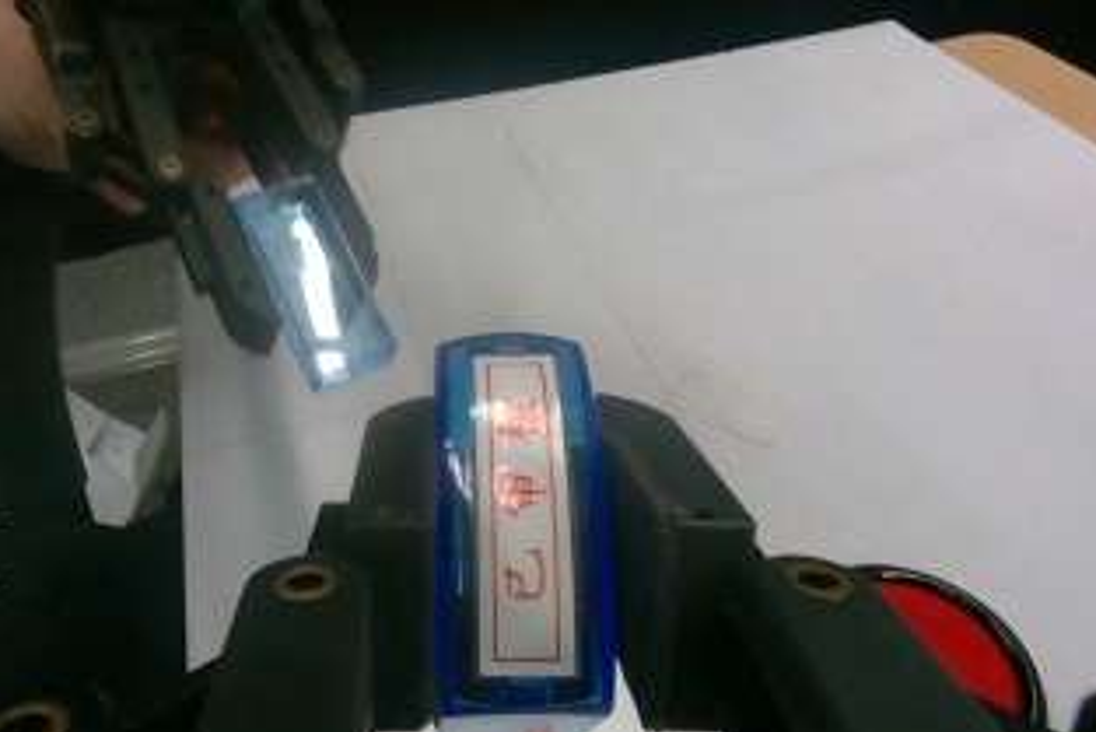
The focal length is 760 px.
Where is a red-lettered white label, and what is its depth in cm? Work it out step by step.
Position in the image: (526, 621)
Edge pixels: (521, 359), (527, 674)
Apparent size = √((527 - 521)² + (674 - 359)²) = 315 px
Actual size ≈ 3.8 cm
Distance = focal length × actual size / apparent size = 760 × 3.8 / 315 = 9.2 cm
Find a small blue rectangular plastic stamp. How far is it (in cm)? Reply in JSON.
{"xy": [523, 495], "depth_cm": 8.9}
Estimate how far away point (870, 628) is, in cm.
6.4
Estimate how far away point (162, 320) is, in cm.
136.5
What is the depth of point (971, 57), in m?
0.497
